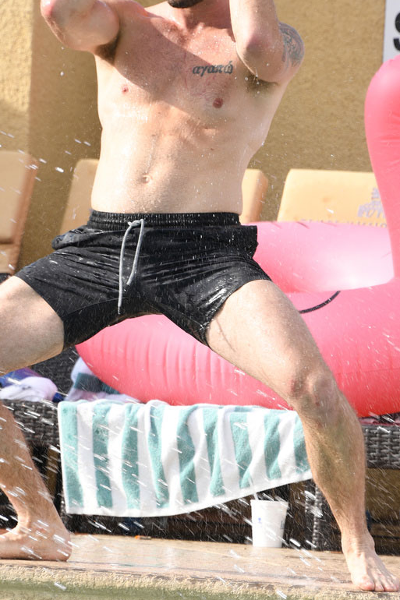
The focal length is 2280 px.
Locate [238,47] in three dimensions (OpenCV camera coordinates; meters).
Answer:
(0.10, -0.64, 5.74)

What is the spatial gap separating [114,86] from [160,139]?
0.30m

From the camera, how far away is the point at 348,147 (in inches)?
501

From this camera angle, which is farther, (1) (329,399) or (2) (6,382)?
(2) (6,382)

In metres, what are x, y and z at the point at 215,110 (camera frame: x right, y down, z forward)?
(0.04, -0.51, 6.12)

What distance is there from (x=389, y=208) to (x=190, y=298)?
9.28 ft

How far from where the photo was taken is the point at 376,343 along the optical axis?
26.4 ft

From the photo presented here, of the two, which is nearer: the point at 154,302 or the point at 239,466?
the point at 154,302

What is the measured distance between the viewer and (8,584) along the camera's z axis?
6.13 metres

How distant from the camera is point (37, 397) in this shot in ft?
28.0

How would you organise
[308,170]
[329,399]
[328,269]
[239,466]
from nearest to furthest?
[329,399], [239,466], [328,269], [308,170]

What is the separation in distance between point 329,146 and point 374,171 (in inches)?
158

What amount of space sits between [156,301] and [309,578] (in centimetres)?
96

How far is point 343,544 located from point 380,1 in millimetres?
6969

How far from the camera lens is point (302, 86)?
1283 centimetres

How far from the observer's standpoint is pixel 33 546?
6.54 m

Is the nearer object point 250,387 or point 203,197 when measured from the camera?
point 203,197

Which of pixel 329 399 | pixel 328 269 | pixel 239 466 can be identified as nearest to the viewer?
pixel 329 399

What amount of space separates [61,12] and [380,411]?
2.74m

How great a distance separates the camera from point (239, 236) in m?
6.21

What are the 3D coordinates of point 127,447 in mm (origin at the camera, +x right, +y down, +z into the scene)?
(-256, 522, 8040)

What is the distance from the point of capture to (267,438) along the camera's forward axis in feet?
25.7

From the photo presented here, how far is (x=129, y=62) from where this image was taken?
631 centimetres
